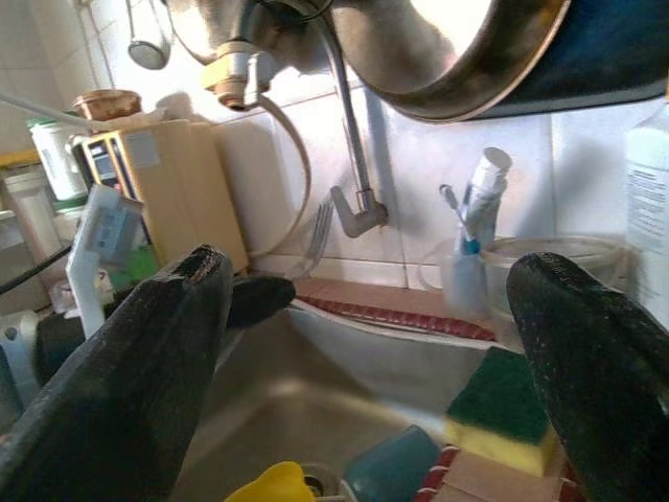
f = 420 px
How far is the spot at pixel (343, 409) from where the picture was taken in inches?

About 23.0 inches.

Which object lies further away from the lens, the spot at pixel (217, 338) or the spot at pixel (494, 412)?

The spot at pixel (494, 412).

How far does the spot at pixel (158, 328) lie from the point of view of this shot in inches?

About 2.5 inches.

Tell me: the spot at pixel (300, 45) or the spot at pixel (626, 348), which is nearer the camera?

The spot at pixel (626, 348).

